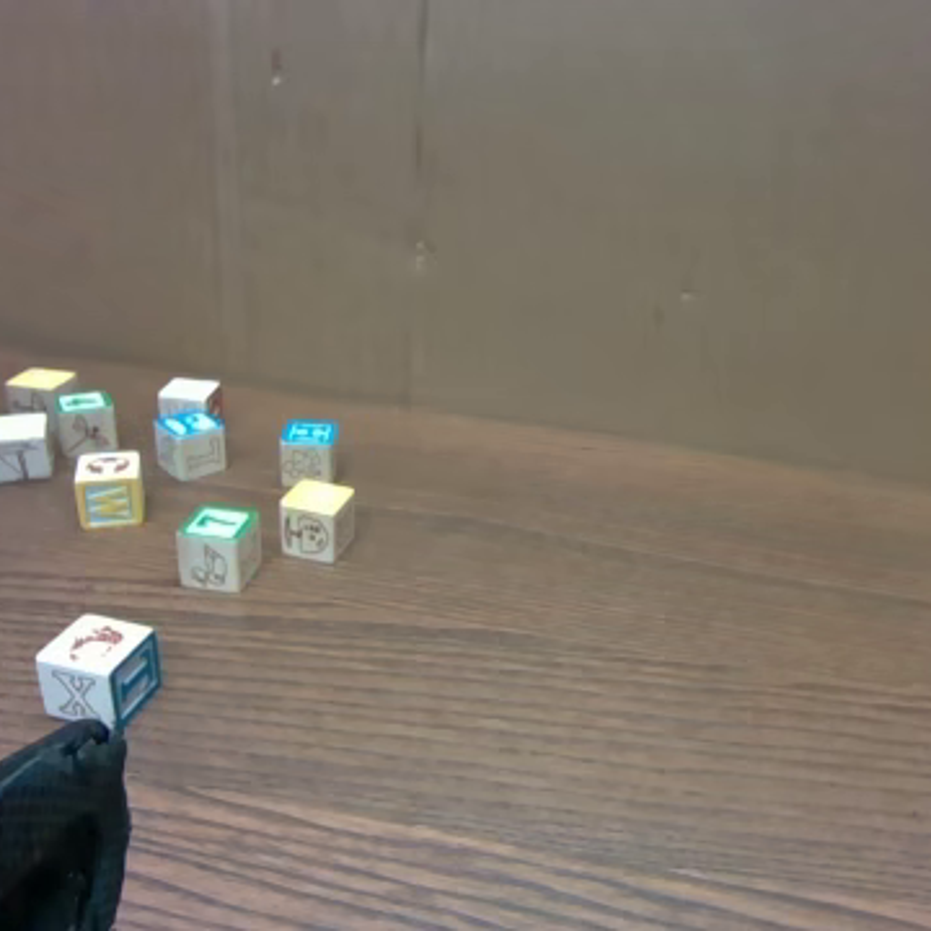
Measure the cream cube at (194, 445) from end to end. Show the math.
True size ~ 3.9 cm
Edges: (156, 448), (223, 443)
Size in pixels = sqrt((223 - 156)**2 + (448 - 443)**2) = 67 px
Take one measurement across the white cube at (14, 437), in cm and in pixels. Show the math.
True size ~ 3.8 cm
Edges: (11, 414), (20, 480)
Size in pixels = sqrt((20 - 11)**2 + (480 - 414)**2) = 67 px
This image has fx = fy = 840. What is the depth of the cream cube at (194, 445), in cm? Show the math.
Depth = focal length * true size / size in pixels = 840 * 3.9 / 67 = 48.9 cm
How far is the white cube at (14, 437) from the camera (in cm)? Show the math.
Depth = focal length * true size / size in pixels = 840 * 3.8 / 67 = 47.6 cm
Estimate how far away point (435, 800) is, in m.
0.316
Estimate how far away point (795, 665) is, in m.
0.416
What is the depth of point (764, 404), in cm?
62.3
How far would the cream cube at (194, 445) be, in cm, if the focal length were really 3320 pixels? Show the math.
Depth = focal length * true size / size in pixels = 3320 * 3.9 / 67 = 193.3 cm
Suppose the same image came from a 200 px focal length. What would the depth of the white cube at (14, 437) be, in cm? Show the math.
Depth = focal length * true size / size in pixels = 200 * 3.8 / 67 = 11.3 cm
